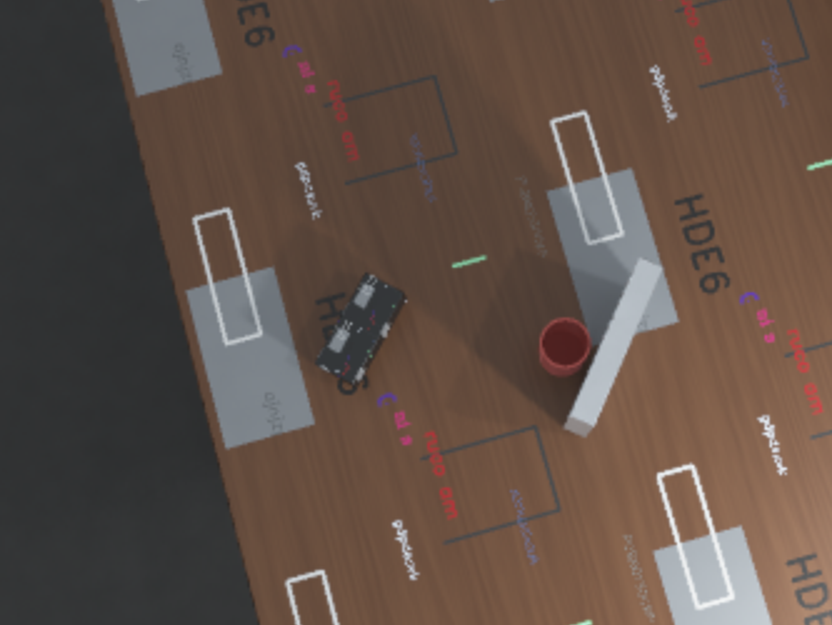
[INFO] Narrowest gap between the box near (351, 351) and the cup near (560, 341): 14.1 cm
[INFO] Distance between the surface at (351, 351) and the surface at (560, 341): 20.6 cm
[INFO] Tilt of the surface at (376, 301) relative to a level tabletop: 0 deg
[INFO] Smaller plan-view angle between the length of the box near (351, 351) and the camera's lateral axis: 61 deg
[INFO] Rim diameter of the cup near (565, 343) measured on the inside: 4.3 cm
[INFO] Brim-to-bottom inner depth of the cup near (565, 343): 5.1 cm
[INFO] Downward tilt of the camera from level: 77 deg
